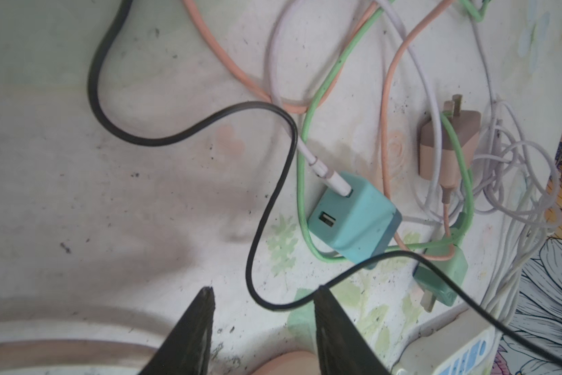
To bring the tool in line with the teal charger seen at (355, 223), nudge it right.
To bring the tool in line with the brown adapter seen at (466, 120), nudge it right.
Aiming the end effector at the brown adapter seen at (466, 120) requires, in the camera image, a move up.
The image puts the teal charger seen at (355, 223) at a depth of 4.9 inches.
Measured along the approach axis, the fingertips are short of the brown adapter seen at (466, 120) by 4.2 inches.
